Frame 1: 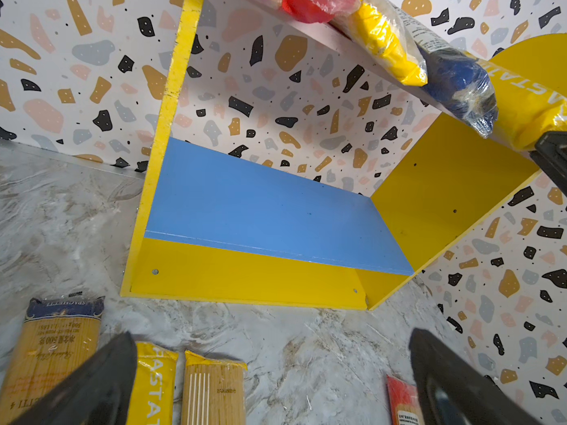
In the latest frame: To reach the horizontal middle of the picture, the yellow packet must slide left.
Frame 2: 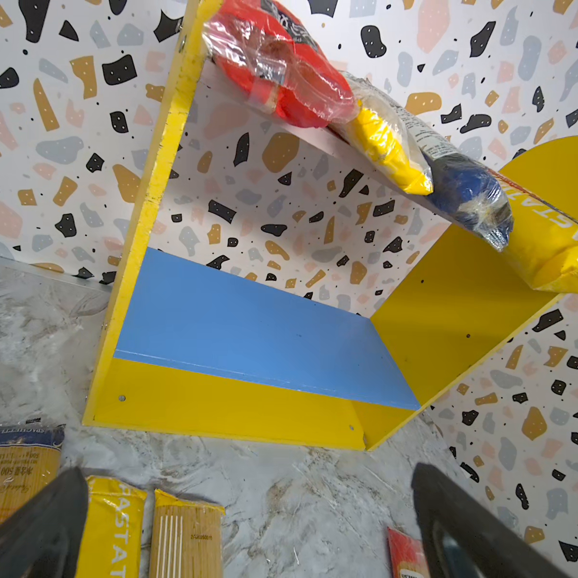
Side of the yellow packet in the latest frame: left.
